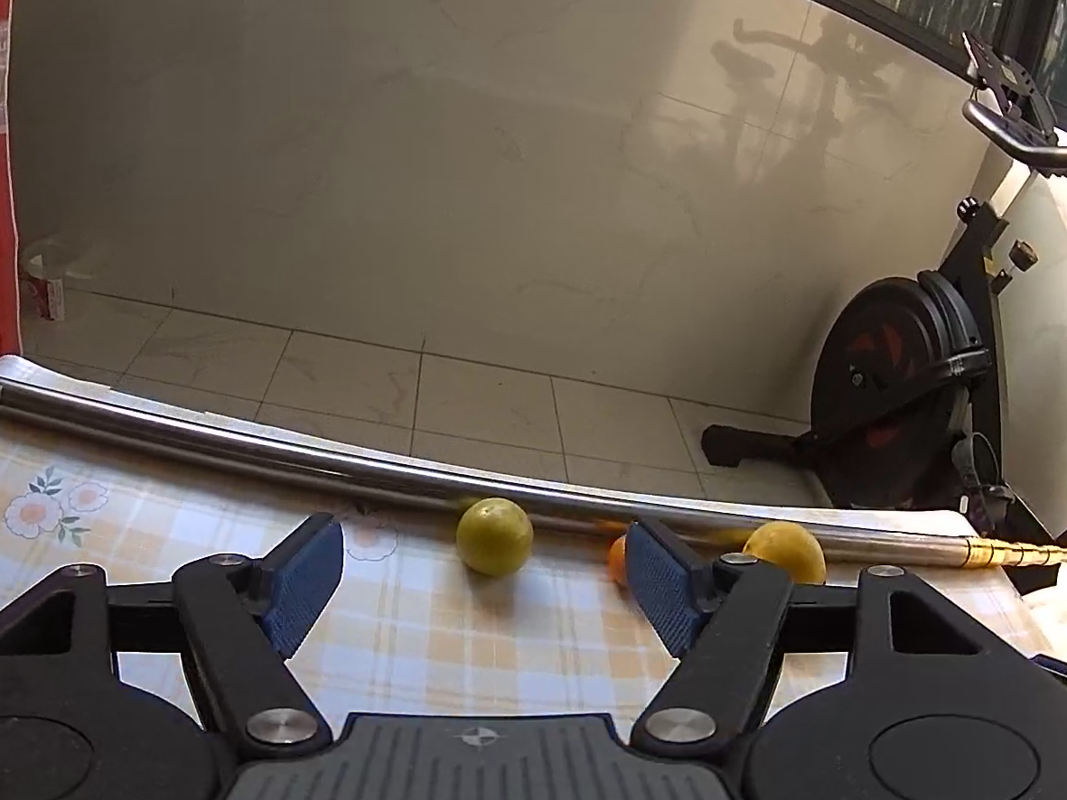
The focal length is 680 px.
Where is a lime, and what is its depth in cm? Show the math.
Pixel: (494, 536)
Edge pixels: (495, 497), (495, 579)
Apparent span = 579 - 497 = 82 px
Physical span ~ 4.8 cm
Distance = focal length * physical span / apparent span = 680 * 4.8 / 82 = 39.8 cm
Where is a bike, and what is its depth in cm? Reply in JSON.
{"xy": [901, 381], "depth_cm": 105.9}
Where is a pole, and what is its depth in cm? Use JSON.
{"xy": [277, 453], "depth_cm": 39.8}
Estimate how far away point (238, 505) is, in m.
0.383
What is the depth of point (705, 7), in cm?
105.0
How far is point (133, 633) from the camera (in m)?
0.081
